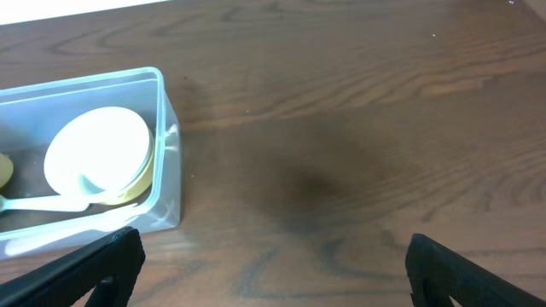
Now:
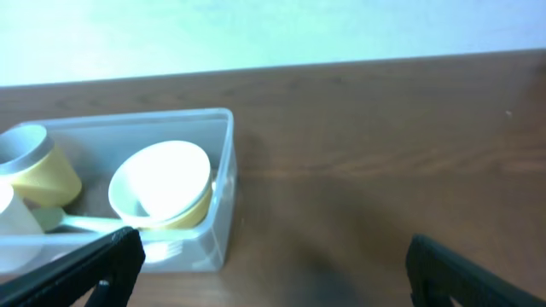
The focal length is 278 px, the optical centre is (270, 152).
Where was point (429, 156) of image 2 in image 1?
[361, 88]
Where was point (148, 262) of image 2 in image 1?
[107, 231]
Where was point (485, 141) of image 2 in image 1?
[411, 68]
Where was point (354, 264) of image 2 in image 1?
[295, 200]
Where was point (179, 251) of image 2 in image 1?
[134, 221]
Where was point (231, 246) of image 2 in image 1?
[185, 200]
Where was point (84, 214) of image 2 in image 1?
[26, 194]
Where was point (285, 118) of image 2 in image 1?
[222, 60]
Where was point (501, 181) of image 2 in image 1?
[419, 107]
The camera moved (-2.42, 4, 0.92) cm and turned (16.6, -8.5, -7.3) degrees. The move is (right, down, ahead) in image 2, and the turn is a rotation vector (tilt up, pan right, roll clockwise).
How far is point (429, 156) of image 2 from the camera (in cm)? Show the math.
Same point in image 1: (361, 88)
Lens distortion: small
With the camera's turn undone = (361, 88) rotated by (-16.6, 8.5, 7.3) degrees = (410, 183)
Shift in y = 183 − 156 = 27 px
Pixels from centre = 183 − 152 = 31 px
Depth = (focal length × move down − pixels from centre × move ahead) ÷ shift = (278 × 4 − 31 × 0.92) ÷ 27 = (1112 − 28.52) ÷ 27 = 1083.48 ÷ 27 = 40.1 cm
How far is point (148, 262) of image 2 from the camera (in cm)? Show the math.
Same point in image 1: (107, 231)
Lens distortion: small
With the camera's turn undone = (107, 231) rotated by (-16.6, 8.5, 7.3) degrees = (129, 297)
Shift in y = 297 − 262 = 35 px
Pixels from centre = 297 − 152 = 145 px
Depth = (focal length × move down − pixels from centre × move ahead) ÷ shift = (278 × 4 − 145 × 0.92) ÷ 35 = (1112 − 133.4) ÷ 35 = 978.6 ÷ 35 = 28.0 cm
